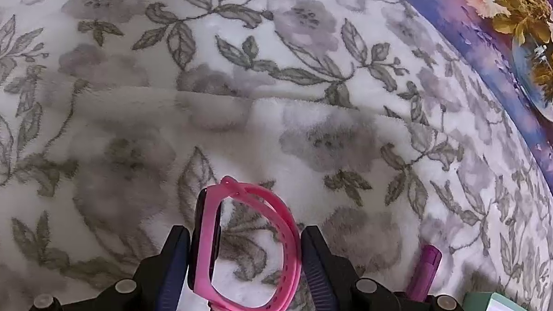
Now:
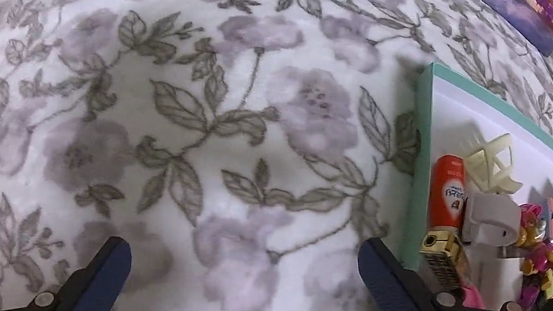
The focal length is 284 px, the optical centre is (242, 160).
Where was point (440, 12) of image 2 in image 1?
[506, 194]
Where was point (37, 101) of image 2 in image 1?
[46, 274]
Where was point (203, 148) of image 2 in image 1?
out of view
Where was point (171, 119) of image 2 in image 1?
out of view
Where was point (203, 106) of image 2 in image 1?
out of view
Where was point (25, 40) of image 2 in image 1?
[12, 124]
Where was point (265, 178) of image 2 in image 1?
out of view
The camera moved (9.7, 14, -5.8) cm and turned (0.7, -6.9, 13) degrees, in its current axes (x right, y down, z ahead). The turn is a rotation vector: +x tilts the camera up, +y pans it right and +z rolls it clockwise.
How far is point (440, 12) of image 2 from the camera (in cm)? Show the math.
Same point in image 1: (506, 194)
Lens distortion: too large to triangulate
Estimated depth ≈ 23.7 cm
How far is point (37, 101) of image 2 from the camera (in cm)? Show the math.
Same point in image 1: (46, 274)
Lens distortion: too large to triangulate
Estimated depth ≈ 19.3 cm
